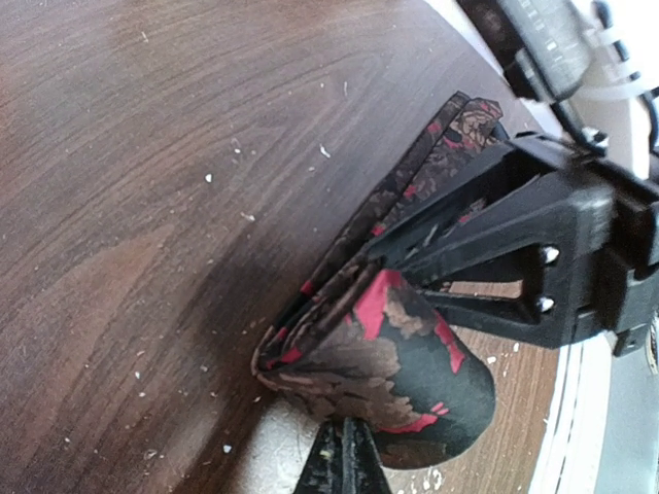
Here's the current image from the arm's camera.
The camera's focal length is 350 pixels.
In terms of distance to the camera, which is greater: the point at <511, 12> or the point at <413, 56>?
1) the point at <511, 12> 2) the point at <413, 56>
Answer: 2
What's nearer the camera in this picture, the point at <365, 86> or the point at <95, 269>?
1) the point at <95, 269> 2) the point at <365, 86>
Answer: 1
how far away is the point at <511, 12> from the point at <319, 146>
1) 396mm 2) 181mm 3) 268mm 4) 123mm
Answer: 4
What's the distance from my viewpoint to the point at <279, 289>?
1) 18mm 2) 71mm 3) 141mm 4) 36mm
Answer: 3
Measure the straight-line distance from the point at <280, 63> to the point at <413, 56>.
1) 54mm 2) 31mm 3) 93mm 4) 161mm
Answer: 4
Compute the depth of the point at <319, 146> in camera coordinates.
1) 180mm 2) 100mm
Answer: 1
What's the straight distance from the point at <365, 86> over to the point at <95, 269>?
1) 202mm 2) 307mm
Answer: 1
